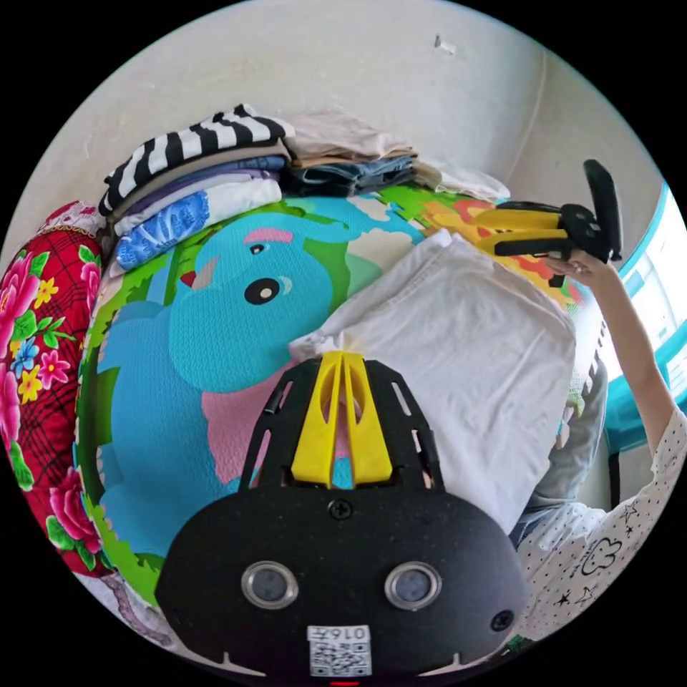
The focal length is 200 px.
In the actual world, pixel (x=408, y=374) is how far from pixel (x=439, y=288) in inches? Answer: Around 5.7 inches
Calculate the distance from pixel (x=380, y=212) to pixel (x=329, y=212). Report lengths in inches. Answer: Around 4.6 inches
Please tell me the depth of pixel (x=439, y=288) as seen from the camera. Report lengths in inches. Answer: Around 10.6 inches
